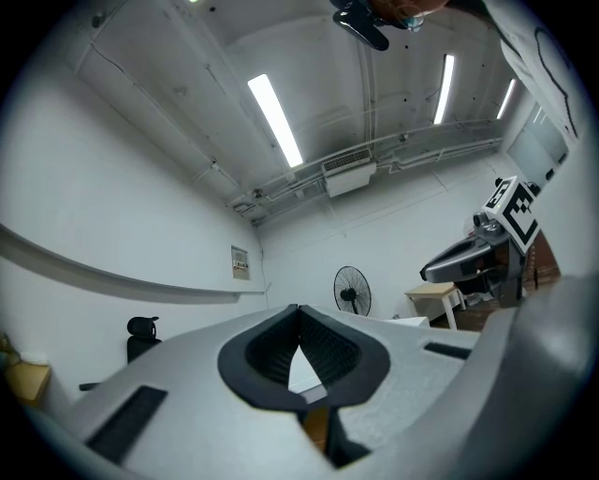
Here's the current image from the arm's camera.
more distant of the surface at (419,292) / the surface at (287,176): surface at (287,176)
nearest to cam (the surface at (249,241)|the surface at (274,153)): surface at (274,153)
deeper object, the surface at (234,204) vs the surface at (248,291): surface at (234,204)
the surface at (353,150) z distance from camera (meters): 2.19
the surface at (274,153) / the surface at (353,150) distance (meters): 1.39
